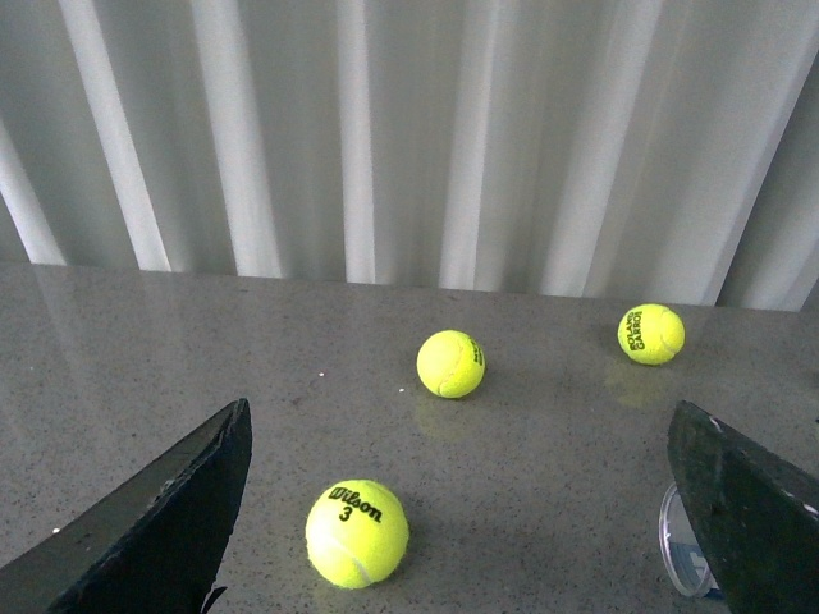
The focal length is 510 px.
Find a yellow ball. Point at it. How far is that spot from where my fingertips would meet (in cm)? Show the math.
Where the fingertips would meet: pixel (453, 421), depth ≈ 10.2 cm
Yellow ball: pixel (356, 530), depth ≈ 32.4 cm
Forward = object depth - fingertip depth = 32.4 - 10.2 = 22.2 cm
Right of the fingertips ≈ -4.2 cm
Down from the fingertips ≈ 11.6 cm
Distance = √(forward² + right² + down²) = √(22.2² + (-4.2)² + 11.6²) = 25.4 cm
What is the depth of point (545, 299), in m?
0.714
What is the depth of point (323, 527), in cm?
32.8
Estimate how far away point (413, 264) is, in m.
0.725
